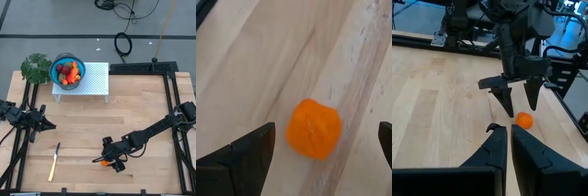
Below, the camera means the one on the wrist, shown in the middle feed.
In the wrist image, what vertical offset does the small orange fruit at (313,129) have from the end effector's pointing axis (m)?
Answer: 0.003 m down
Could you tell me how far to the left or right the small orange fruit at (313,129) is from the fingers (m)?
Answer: 0.008 m to the left
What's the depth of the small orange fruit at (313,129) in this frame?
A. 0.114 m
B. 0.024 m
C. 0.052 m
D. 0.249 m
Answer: A.
